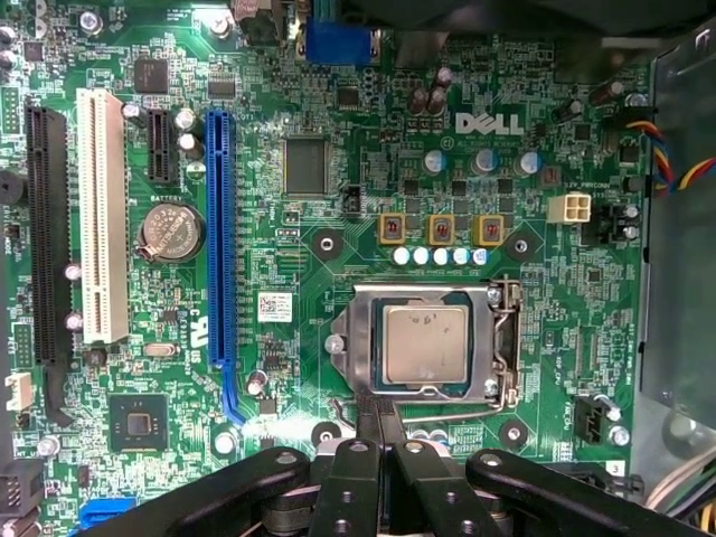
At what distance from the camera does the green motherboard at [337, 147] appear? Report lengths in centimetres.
16.6 centimetres.

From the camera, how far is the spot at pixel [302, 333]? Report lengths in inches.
6.7 inches.

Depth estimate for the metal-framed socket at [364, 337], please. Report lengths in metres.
0.168 metres.

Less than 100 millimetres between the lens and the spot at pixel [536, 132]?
No.

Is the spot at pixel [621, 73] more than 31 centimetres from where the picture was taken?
No.

